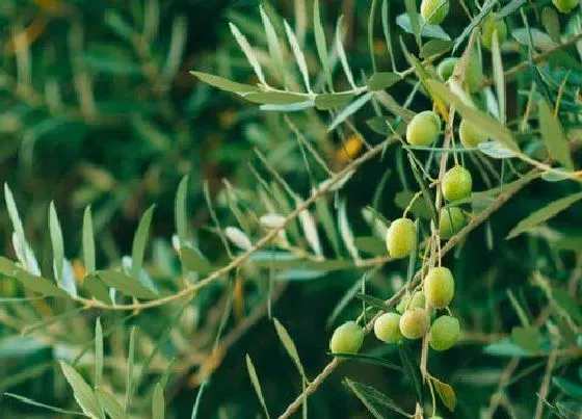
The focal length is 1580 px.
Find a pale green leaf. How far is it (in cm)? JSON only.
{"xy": [140, 242], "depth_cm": 98.6}
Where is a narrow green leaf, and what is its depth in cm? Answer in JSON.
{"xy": [499, 77], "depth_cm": 76.4}
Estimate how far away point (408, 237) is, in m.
0.824
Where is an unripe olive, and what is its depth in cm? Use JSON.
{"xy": [439, 287], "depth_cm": 77.6}
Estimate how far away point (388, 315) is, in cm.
81.8
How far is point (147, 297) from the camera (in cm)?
100.3
